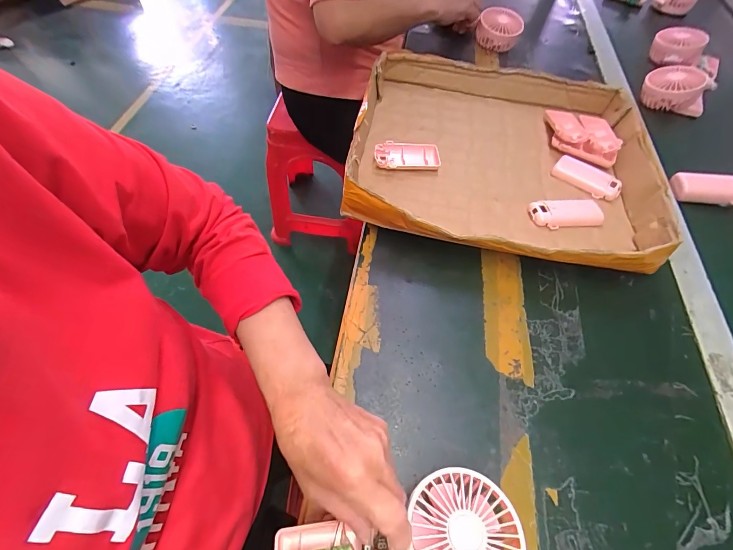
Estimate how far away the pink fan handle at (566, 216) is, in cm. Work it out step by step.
Edge pixels: (529, 215), (603, 213)
Actual size ≈ 10.0 cm
Size in the image = √((603 - 529)² + (215 - 213)²) = 74 px
Focal length ≈ 350 px
Depth = focal length · actual size / size in the image = 350 · 10.0 / 74 = 47.3 cm
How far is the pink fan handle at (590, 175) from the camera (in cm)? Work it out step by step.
Edge pixels: (556, 162), (619, 194)
Actual size ≈ 10.4 cm
Size in the image = √((619 - 556)² + (194 - 162)²) = 71 px
Depth = focal length · actual size / size in the image = 350 · 10.4 / 71 = 51.3 cm
